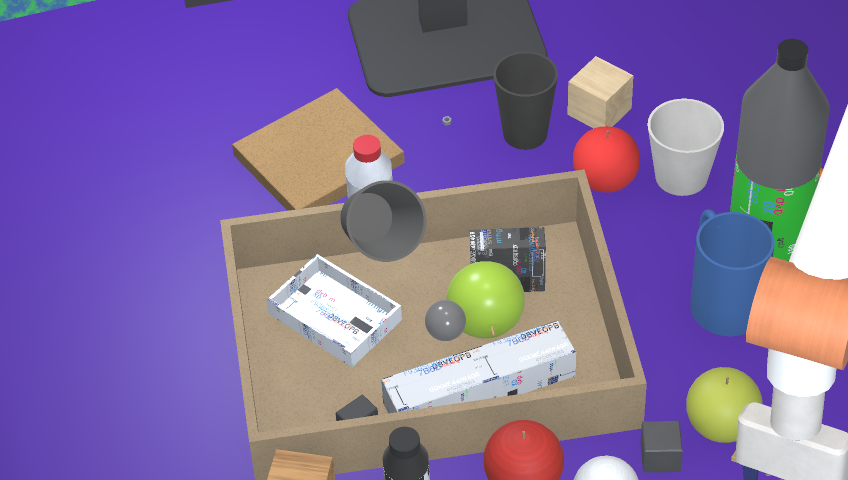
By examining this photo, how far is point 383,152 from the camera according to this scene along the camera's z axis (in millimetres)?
2354

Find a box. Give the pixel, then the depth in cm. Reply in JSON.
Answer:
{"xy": [513, 252], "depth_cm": 227.2}

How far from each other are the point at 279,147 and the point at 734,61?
0.555 m

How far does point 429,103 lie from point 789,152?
1.693 feet

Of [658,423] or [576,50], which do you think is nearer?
[658,423]

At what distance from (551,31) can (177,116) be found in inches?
18.26

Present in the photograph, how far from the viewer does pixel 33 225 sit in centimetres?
241.4

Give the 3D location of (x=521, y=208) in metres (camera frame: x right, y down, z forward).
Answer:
(0.107, -0.035, 2.357)

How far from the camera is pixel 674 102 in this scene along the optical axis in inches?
94.33

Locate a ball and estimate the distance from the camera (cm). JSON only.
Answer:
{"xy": [445, 320], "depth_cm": 220.0}

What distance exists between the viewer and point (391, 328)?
229.1cm

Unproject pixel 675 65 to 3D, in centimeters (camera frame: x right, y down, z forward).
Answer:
(29.9, -20.8, 255.2)

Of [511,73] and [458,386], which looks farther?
[511,73]

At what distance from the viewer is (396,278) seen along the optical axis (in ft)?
7.677

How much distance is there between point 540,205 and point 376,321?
0.227 metres

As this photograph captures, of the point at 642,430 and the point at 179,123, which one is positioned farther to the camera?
the point at 179,123

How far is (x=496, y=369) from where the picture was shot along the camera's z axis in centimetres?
219.9

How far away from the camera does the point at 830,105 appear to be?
8.200 ft

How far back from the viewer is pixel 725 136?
2.471 m
